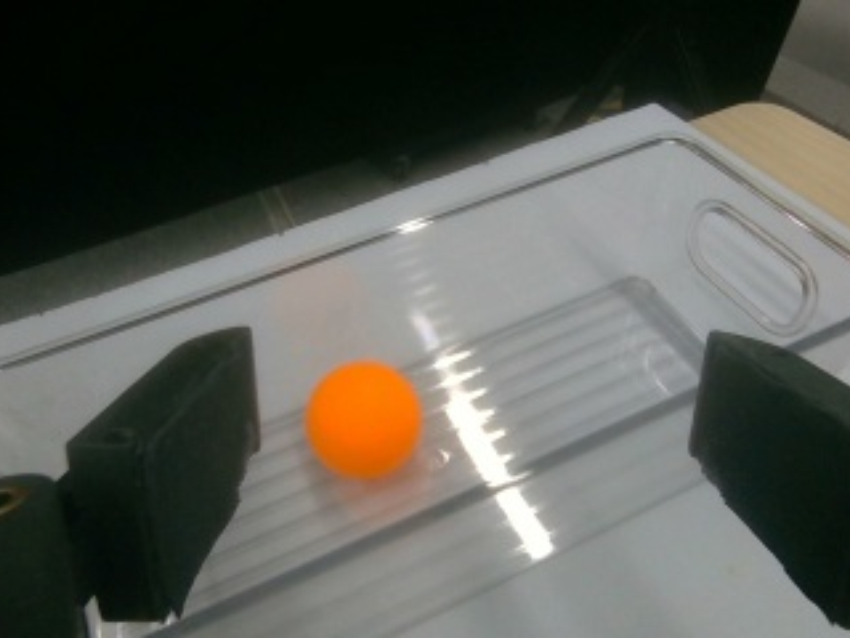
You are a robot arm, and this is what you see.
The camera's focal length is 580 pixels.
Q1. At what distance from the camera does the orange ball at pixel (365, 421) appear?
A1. approximately 18.7cm

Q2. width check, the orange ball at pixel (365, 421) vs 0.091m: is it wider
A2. no

